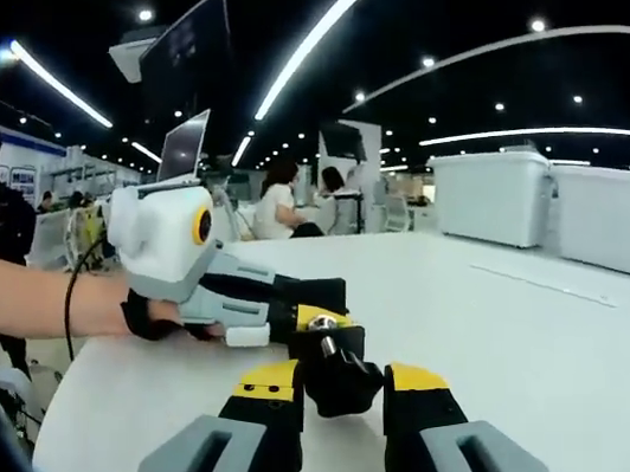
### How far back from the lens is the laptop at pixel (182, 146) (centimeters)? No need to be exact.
78 cm.

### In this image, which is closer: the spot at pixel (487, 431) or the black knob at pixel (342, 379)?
It's the spot at pixel (487, 431).

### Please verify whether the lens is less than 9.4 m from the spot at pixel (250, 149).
Yes.

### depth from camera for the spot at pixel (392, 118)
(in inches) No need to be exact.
The camera is 186 in from the spot at pixel (392, 118).

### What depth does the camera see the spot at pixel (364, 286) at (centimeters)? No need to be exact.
It's roughly 33 cm from the lens.

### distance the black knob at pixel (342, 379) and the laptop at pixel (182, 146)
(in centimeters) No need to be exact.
Around 94 cm, point to point.

